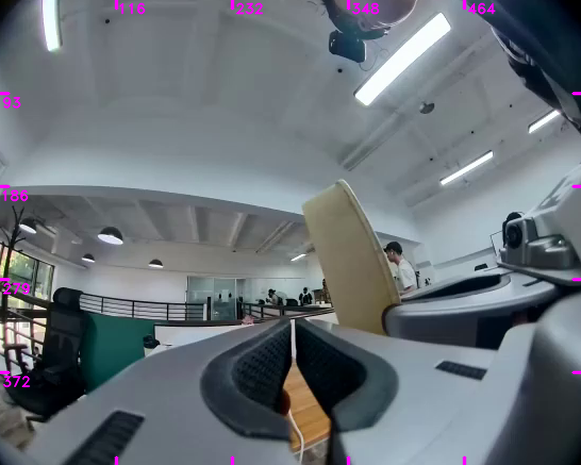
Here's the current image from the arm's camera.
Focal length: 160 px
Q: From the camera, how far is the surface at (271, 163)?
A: 6.6 feet
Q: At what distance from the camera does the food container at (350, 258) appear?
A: 0.4 feet
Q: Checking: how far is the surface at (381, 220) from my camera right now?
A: 9.5 feet
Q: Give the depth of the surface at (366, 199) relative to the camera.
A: 9.4 feet
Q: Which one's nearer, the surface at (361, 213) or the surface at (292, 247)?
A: The surface at (361, 213)
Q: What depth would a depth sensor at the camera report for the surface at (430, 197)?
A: 12.1 feet
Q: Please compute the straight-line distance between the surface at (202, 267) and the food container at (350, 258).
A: 18.7 feet
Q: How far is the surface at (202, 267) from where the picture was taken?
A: 16.0 feet
